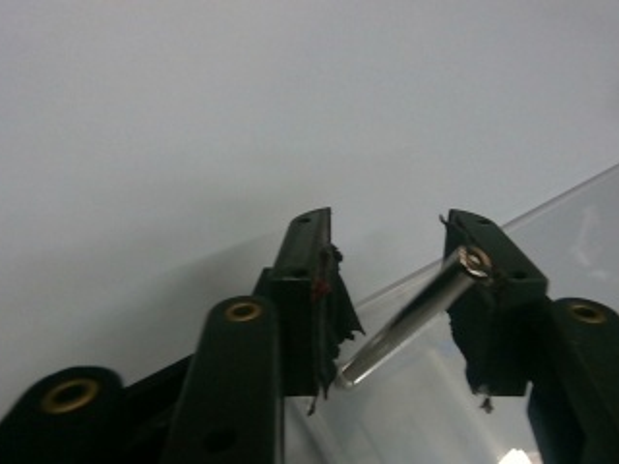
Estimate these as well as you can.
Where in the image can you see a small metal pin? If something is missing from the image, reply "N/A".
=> (414, 312)
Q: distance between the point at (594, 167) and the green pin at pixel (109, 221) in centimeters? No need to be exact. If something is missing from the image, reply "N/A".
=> N/A
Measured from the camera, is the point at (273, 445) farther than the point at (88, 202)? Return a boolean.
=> False
